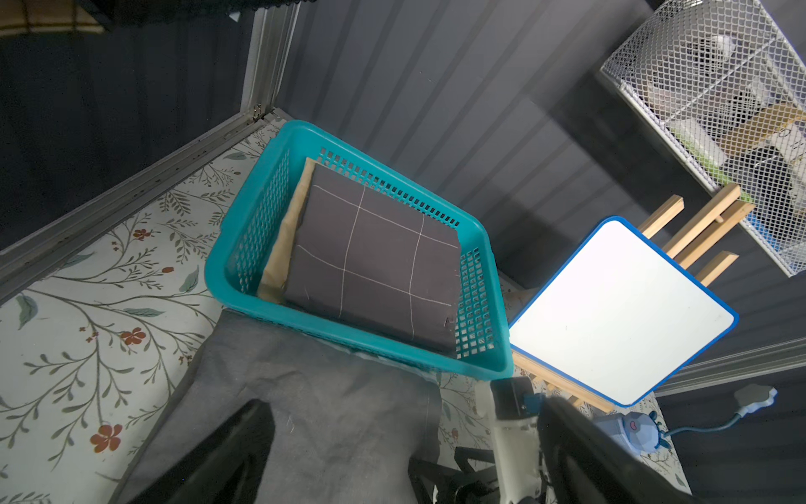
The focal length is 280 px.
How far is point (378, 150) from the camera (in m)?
0.578
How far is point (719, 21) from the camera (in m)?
0.276
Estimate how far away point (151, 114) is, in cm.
35.3
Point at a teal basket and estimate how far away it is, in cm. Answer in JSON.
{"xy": [239, 254], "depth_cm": 26.2}
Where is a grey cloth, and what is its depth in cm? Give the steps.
Location: (373, 271)
Endpoints: (296, 232), (460, 285)
Size in the image = sqrt((460 - 296)**2 + (285 - 232)**2) = 172 px
Actual size ~ 23.7 cm
Distance from the camera = focal length * actual size / size in the image = 280 * 23.7 / 172 = 38.6 cm
